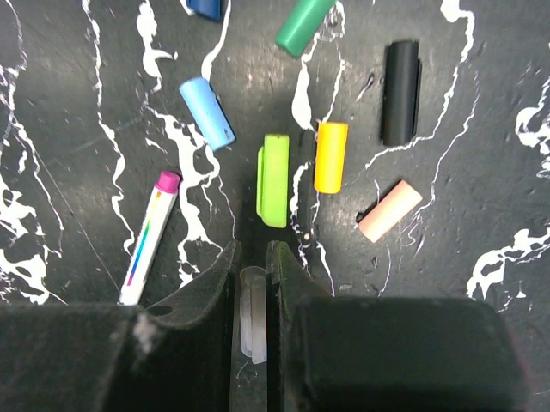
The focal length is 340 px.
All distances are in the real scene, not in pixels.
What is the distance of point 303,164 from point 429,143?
0.057 m

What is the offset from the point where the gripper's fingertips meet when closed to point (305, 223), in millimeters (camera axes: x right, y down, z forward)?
(23, -10, 18)

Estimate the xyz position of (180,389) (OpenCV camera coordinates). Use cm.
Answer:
(-1.4, 2.6, 4.8)

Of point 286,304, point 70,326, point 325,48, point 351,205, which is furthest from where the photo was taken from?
point 351,205

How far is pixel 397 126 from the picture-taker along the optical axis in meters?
0.142

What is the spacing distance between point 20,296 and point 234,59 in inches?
7.04

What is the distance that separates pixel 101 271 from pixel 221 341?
0.147m

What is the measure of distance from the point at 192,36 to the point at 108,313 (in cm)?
14.1

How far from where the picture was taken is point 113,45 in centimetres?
14.8

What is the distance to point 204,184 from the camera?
0.164 m

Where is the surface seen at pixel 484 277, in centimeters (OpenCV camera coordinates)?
(10.6, 3.5, 17.0)

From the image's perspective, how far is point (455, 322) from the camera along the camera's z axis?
0.033 meters

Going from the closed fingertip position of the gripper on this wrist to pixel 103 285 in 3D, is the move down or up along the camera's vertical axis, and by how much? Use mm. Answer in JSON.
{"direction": "down", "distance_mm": 26}

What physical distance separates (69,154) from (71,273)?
2.62 inches

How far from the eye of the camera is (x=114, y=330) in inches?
1.27

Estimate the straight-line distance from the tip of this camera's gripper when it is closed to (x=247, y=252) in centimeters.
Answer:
2.6

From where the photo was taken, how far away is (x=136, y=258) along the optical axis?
16.8 cm

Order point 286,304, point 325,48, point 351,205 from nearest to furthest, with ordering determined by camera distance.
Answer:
1. point 286,304
2. point 325,48
3. point 351,205

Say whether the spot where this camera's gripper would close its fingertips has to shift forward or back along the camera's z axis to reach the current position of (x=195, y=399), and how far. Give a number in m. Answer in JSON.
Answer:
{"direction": "back", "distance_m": 0.092}

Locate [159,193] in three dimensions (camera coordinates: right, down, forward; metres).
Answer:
(-0.054, -0.007, 0.157)

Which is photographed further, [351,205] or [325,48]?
[351,205]

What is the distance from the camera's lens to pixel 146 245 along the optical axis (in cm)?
16.6

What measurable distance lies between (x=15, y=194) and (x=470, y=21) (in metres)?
0.228

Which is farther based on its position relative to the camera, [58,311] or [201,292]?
[201,292]

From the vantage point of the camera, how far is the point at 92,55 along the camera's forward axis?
0.150 m

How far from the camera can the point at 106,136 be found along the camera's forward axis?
160 millimetres

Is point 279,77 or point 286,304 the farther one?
point 279,77
